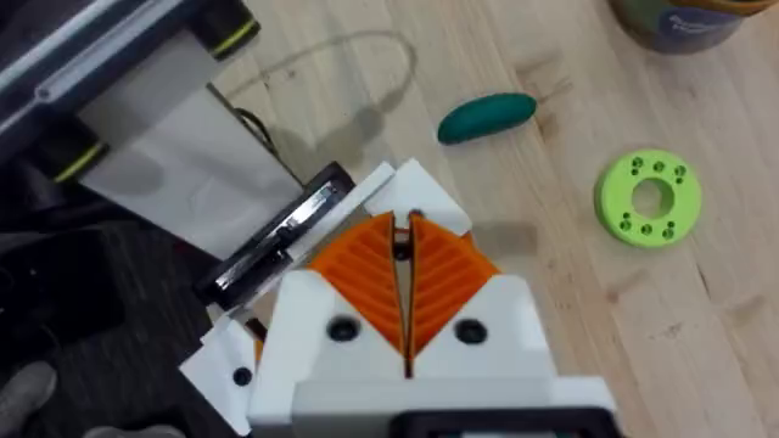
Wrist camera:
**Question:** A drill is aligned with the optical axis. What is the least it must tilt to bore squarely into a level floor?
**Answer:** Roughly 3°.

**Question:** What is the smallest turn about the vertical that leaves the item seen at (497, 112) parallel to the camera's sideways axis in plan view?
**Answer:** Roughly 15°.

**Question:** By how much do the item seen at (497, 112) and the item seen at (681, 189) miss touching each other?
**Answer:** Roughly 3.2 inches.

